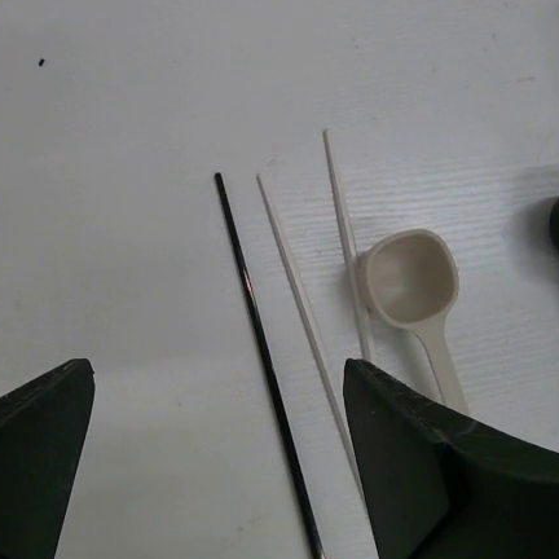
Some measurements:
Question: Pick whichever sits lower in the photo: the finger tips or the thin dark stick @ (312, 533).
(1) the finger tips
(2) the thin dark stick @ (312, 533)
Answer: (2)

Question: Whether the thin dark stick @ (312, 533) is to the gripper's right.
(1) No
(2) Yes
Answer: (2)

